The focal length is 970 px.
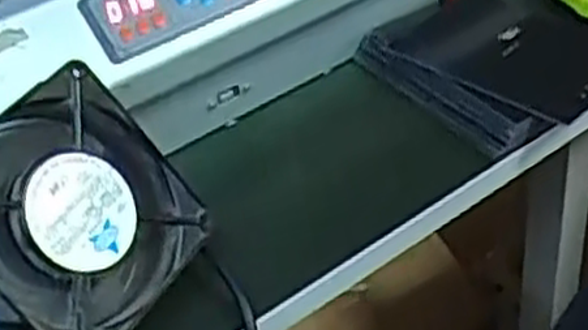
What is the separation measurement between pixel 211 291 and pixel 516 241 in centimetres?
76.3

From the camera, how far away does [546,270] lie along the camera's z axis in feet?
2.776

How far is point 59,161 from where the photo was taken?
0.481 meters

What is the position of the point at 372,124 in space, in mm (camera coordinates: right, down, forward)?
(57, -29, 707)

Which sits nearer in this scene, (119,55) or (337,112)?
(119,55)

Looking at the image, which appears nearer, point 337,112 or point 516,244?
point 337,112

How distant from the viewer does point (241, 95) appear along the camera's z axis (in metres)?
0.631

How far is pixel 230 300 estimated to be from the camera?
20.51 inches

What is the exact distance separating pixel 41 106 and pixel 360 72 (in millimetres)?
255

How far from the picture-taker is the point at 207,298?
519 mm

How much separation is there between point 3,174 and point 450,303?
772 millimetres

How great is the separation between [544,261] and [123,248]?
1.533ft

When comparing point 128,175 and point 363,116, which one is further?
point 363,116

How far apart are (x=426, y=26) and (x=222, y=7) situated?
0.560 ft

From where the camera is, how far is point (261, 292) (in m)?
0.723

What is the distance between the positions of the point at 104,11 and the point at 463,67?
0.976 feet

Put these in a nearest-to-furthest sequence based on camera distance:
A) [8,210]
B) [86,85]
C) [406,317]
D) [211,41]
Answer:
[8,210] → [86,85] → [211,41] → [406,317]

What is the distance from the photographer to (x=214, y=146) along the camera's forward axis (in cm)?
64.1

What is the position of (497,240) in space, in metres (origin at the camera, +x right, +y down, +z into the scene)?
(0.249, 0.093, 1.184)

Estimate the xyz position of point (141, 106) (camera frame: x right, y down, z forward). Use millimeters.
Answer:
(-89, -34, 571)

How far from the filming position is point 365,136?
0.712 meters

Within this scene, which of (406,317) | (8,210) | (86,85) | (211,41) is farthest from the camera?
(406,317)

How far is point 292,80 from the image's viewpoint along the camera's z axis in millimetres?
649
